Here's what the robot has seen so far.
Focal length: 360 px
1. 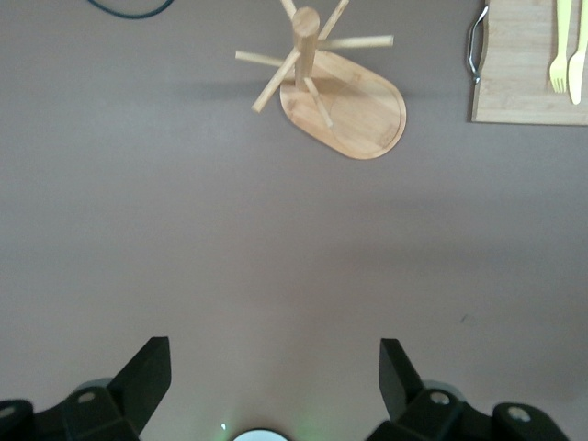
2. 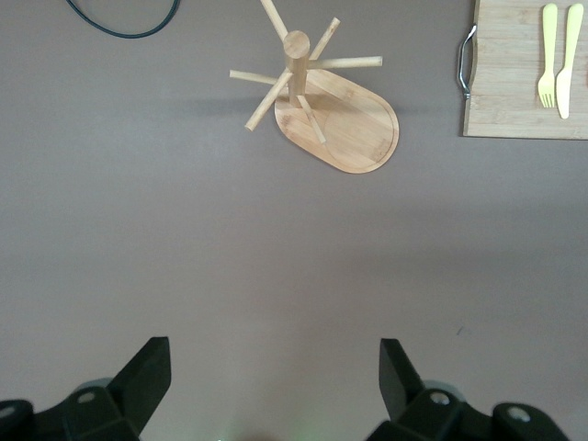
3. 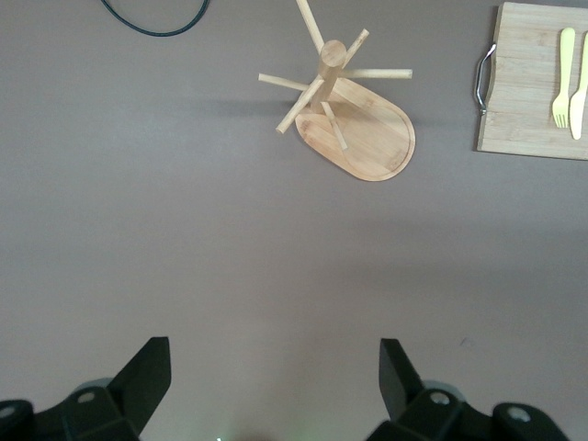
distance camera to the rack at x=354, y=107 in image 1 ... 23 inches.
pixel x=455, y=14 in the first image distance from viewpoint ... 22 inches.
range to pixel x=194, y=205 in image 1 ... 25 inches.
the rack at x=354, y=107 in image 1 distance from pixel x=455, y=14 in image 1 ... 9 inches.
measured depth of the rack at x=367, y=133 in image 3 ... 24 inches.
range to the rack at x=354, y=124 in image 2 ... 24 inches.
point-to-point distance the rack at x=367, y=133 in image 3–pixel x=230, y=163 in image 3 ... 10 inches.
